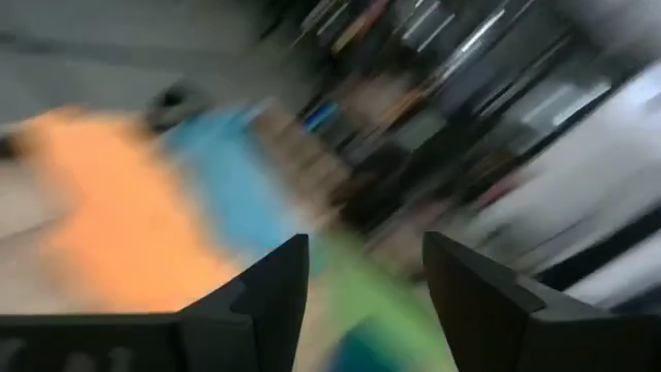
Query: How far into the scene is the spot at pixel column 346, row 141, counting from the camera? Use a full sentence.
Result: The spot at pixel column 346, row 141 sits 10 feet from the camera.
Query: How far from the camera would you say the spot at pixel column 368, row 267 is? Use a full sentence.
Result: The z-distance from the camera to the spot at pixel column 368, row 267 is 2 feet.
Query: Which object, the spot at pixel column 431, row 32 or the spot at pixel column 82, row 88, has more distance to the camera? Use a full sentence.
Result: Between the spot at pixel column 431, row 32 and the spot at pixel column 82, row 88, the object deeper in the scene is the spot at pixel column 431, row 32.
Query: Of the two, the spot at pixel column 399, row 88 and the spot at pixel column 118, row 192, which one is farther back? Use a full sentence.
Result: Between the spot at pixel column 118, row 192 and the spot at pixel column 399, row 88, the one that lies farther from the camera is the spot at pixel column 399, row 88.
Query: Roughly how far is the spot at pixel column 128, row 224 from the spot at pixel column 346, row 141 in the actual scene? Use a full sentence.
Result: A string stretched from the spot at pixel column 128, row 224 to the spot at pixel column 346, row 141 would measure 9 feet.
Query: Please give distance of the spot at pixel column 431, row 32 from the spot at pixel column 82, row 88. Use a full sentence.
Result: Taking depth into account, the spot at pixel column 431, row 32 and the spot at pixel column 82, row 88 are 9 feet apart.
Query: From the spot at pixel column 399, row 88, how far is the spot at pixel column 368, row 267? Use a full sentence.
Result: The Euclidean distance from the spot at pixel column 399, row 88 to the spot at pixel column 368, row 267 measures 9 feet.
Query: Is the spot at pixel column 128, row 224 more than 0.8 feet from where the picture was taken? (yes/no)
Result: Yes
